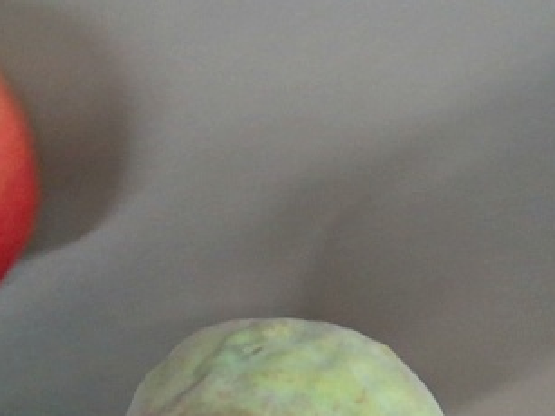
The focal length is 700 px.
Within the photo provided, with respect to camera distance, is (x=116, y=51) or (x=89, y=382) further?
(x=89, y=382)

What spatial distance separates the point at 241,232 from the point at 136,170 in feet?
0.112

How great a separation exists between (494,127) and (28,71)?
0.127m

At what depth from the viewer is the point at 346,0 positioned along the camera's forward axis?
0.184 m

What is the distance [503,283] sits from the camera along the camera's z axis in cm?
20.4

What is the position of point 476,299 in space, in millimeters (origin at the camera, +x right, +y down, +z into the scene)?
(60, 28, 206)

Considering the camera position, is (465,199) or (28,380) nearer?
(465,199)

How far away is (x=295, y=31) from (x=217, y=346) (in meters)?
0.088

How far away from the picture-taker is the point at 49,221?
0.207 metres

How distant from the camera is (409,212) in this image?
0.199 meters

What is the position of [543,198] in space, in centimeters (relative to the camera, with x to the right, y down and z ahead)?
(7.6, -0.3, 19.6)

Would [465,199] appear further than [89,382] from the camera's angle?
No

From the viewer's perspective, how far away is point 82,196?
0.204 metres

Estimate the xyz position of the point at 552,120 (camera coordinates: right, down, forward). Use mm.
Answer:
(75, -24, 189)

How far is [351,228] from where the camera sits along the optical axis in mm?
202

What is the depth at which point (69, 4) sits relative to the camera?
0.619 ft

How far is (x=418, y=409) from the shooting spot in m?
0.141

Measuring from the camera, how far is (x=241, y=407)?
0.127 metres

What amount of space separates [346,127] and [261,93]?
2.5 centimetres

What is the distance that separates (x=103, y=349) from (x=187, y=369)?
89mm

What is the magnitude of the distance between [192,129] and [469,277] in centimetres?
9.1
